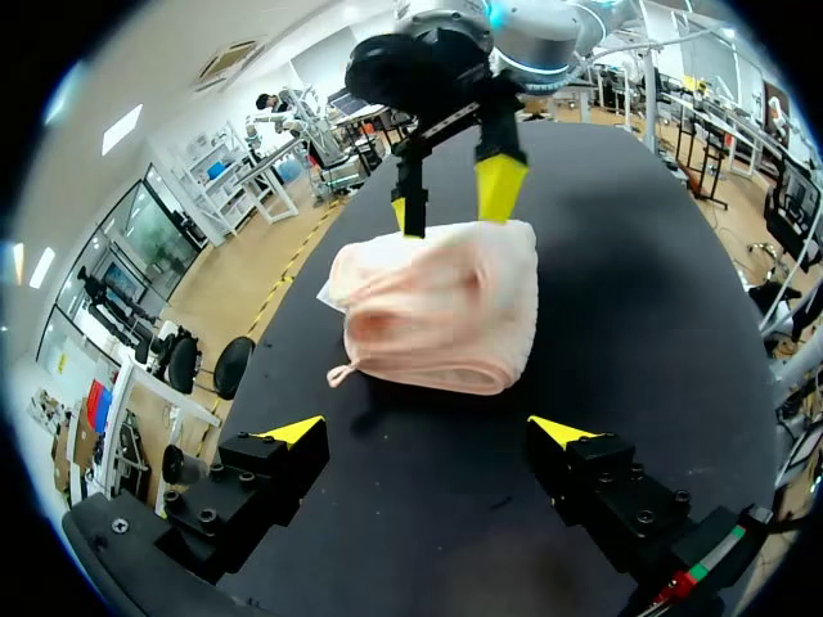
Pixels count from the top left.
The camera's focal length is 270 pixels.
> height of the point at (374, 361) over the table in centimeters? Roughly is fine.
4
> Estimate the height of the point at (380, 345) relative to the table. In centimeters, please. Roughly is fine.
5
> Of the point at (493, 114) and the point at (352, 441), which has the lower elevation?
point at (352, 441)
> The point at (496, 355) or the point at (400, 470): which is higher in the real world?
point at (496, 355)
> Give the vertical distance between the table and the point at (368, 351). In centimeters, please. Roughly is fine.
4
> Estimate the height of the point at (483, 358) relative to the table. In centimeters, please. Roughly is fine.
4
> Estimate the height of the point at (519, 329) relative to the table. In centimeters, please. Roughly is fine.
4
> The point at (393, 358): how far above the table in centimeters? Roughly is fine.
4
